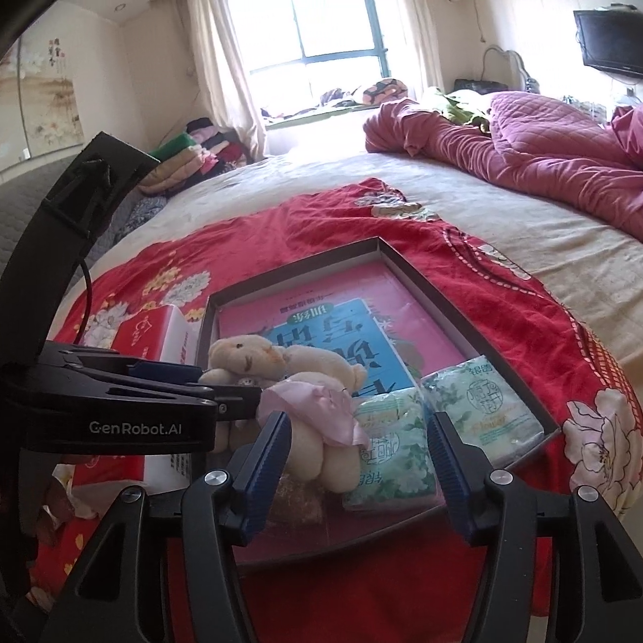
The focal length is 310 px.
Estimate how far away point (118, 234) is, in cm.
108.1
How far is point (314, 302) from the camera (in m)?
0.335
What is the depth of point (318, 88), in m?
2.555
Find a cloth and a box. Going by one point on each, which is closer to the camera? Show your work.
Cloth: pixel (322, 407), depth ≈ 15.2 cm
Box: pixel (284, 304), depth ≈ 34.1 cm
Depths: 15.2 < 34.1
Closer to the camera: cloth
